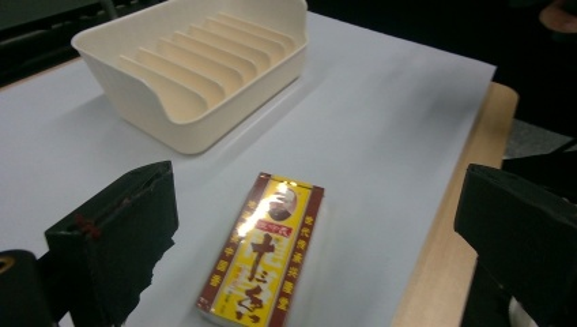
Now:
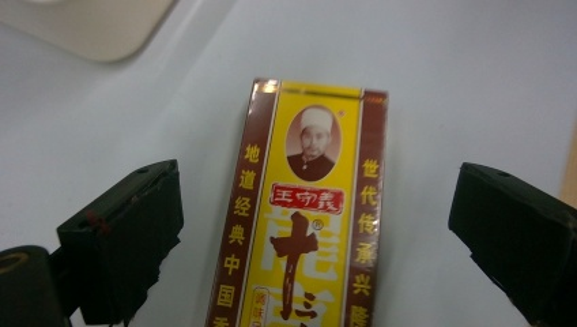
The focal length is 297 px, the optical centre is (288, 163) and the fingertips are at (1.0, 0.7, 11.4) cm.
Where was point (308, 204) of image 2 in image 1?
[274, 230]
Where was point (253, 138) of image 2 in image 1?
[253, 198]
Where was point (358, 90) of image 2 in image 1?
[310, 185]
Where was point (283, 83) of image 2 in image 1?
[273, 176]
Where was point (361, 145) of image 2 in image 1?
[306, 209]
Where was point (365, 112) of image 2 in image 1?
[311, 195]
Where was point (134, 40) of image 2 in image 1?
[203, 145]
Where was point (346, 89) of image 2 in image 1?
[305, 183]
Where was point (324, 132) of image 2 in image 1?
[289, 200]
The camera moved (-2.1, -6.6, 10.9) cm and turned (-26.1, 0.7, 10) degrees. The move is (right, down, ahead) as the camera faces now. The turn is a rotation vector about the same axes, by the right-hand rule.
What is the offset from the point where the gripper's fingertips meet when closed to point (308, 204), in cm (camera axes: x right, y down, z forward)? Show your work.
Same point in image 1: (274, 230)
Lens distortion: small
Without the rotation = (274, 230) rotated by (26.1, -0.7, -10) degrees = (270, 95)
Disparity in y = 95 − 204 = -109 px
Pixels from centre = 95 − 163 = -68 px
Depth = (focal length × move down − pixels from centre × move ahead) / disparity = (297 × (-6.6) − (-68) × 10.9) / (-109) = (-1960.2 − (-741.2)) / (-109) = -1219 / (-109) = 11.2 cm
Right of the camera = (x − centre x) × depth / focal length = (308 − 288) × 11.2 / 297 = 0.8 cm
Down from the camera = (y − centre y) × depth / focal length = (204 − 163) × 11.2 / 297 = 1.5 cm
From the fingertips = (right, down, depth) − fingertips = (0.8, 1.5, 11.2) − (1.0, 0.7, 11.4) = (-0.2, 0.8, -0.2) cm
Between the fingers? yes
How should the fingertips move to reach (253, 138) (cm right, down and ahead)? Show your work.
Same point in image 1: (253, 198)
Lens distortion: small
Without the rotation = (253, 198) rotated by (26.1, -0.7, -10) degrees = (242, 66)
Disparity in y = 66 − 138 = -72 px
Pixels from centre = 66 − 163 = -97 px
Depth = (focal length × move down − pixels from centre × move ahead) / disparity = (297 × (-6.6) − (-97) × 10.9) / (-72) = (-1960.2 − (-1057.3)) / (-72) = -902.9 / (-72) = 12.5 cm
Right of the camera = (x − centre x) × depth / focal length = (253 − 288) × 12.5 / 297 = -1.5 cm
Down from the camera = (y − centre y) × depth / focal length = (138 − 163) × 12.5 / 297 = -1.1 cm
From the fingertips = (right, down, depth) − fingertips = (-1.5, -1.1, 12.5) − (1.0, 0.7, 11.4) = (-2.5, -1.8, 1.1) cm
Between the fingers? no
